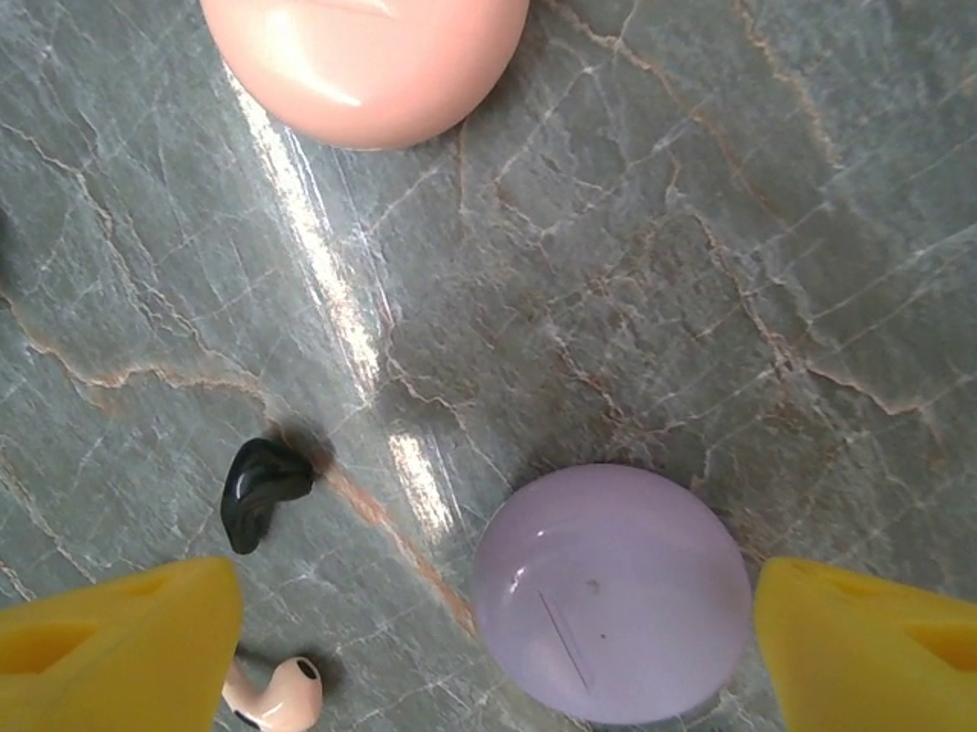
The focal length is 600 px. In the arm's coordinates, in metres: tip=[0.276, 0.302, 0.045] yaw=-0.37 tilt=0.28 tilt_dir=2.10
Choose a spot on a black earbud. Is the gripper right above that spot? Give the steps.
Black earbud: at (260, 488)
Where the gripper would land: (509, 550)
Error right in the image: about -0.053 m
Error up in the image: about 0.001 m
Image right, in the arm's axes = (cos(yaw), sin(yaw)) = (cos(-0.37), sin(-0.37)) = (0.932, -0.362)
Image up, in the arm's axes = (-sin(yaw), cos(yaw)) = (0.362, 0.932)
Move = error right * image right + error up * image up = -0.053 * (0.932, -0.362) + 0.001 * (0.362, 0.932) = (-0.049, 0.020) m
Target = tip + move = (0.276, 0.302) + (-0.049, 0.020) = (0.227, 0.322) m
Distance to move = sqrt((-0.049)^2 + 0.020^2) = 0.053 m
Lined up (within 0.02 m)? 0.053 >= 0.02, so no
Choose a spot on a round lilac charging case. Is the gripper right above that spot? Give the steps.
Round lilac charging case: at (611, 592)
Where the gripper would land: (509, 550)
Error right in the image: about 0.018 m
Error up in the image: about -0.005 m
Image right, in the arm's axes = (cos(yaw), sin(yaw)) = (cos(-0.37), sin(-0.37)) = (0.932, -0.362)
Image up, in the arm's axes = (-sin(yaw), cos(yaw)) = (0.362, 0.932)
Move = error right * image right + error up * image up = 0.018 * (0.932, -0.362) + (-0.005) * (0.362, 0.932) = (0.015, -0.011) m
Target = tip + move = (0.276, 0.302) + (0.015, -0.011) = (0.291, 0.291) m
Distance to move = sqrt(0.015^2 + (-0.011)^2) = 0.019 m
Lined up (within 0.02 m)? 0.019 < 0.02, so yes
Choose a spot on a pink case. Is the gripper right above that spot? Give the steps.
Pink case: at (367, 61)
Where the gripper would land: (509, 550)
Error right in the image: about -0.020 m
Error up in the image: about 0.077 m
Image right, in the arm's axes = (cos(yaw), sin(yaw)) = (cos(-0.37), sin(-0.37)) = (0.932, -0.362)
Image up, in the arm's axes = (-sin(yaw), cos(yaw)) = (0.362, 0.932)
Move = error right * image right + error up * image up = -0.020 * (0.932, -0.362) + 0.077 * (0.362, 0.932) = (0.009, 0.079) m
Target = tip + move = (0.276, 0.302) + (0.009, 0.079) = (0.285, 0.381) m
Distance to move = sqrt(0.009^2 + 0.079^2) = 0.080 m
Lined up (within 0.02 m)? 0.080 >= 0.02, so no
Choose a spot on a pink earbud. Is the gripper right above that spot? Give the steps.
Pink earbud: at (275, 694)
Where the gripper would land: (509, 550)
Error right in the image: about -0.057 m
Error up in the image: about -0.054 m
Image right, in the arm's axes = (cos(yaw), sin(yaw)) = (cos(-0.37), sin(-0.37)) = (0.932, -0.362)
Image up, in the arm's axes = (-sin(yaw), cos(yaw)) = (0.362, 0.932)
Move = error right * image right + error up * image up = -0.057 * (0.932, -0.362) + (-0.054) * (0.362, 0.932) = (-0.073, -0.030) m
Target = tip + move = (0.276, 0.302) + (-0.073, -0.030) = (0.203, 0.272) m
Distance to move = sqrt((-0.073)^2 + (-0.030)^2) = 0.079 m
Lined up (within 0.02 m)? 0.079 >= 0.02, so no
